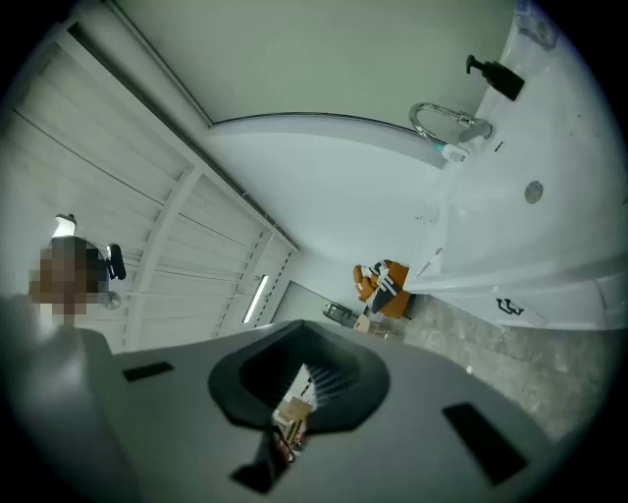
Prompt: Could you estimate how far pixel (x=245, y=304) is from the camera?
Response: 319 centimeters

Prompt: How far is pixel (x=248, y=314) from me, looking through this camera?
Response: 299 centimeters

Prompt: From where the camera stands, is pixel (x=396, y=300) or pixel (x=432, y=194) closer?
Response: Pixel (x=432, y=194)

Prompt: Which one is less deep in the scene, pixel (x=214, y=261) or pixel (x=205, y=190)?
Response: Pixel (x=205, y=190)

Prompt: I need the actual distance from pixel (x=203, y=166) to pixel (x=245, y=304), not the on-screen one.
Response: 292 centimeters

